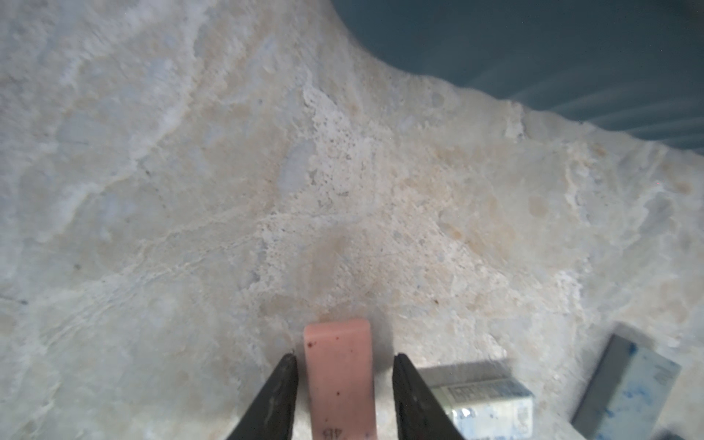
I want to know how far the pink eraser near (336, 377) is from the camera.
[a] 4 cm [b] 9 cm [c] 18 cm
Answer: [b] 9 cm
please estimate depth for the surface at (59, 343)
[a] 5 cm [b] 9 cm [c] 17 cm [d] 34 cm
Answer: [b] 9 cm
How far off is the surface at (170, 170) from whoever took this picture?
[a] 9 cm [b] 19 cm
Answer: [a] 9 cm
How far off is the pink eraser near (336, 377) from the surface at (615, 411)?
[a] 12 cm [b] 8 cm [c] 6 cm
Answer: [a] 12 cm
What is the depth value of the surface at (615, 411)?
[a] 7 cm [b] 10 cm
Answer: [b] 10 cm
